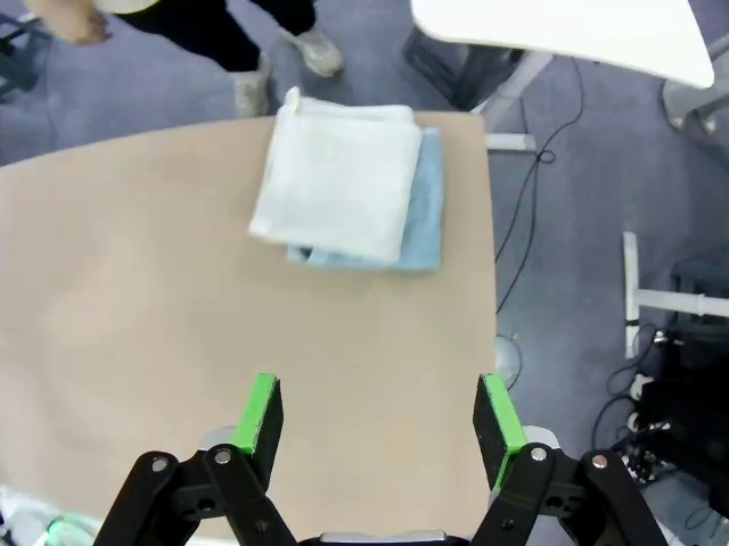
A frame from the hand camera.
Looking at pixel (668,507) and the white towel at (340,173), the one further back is pixel (668,507).
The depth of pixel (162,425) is 0.5 metres.
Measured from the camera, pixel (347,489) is 0.5 metres away.
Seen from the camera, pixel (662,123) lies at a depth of 1.4 metres.
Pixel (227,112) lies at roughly 1.4 metres from the camera.
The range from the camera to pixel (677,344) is 1.3 metres.
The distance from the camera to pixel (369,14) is 1.4 metres.
